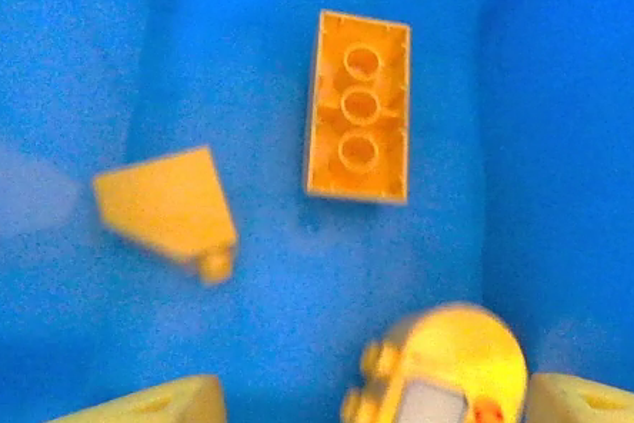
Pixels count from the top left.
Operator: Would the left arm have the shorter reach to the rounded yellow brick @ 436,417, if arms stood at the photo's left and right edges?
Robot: no
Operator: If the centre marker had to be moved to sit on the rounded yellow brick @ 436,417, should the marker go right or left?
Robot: right
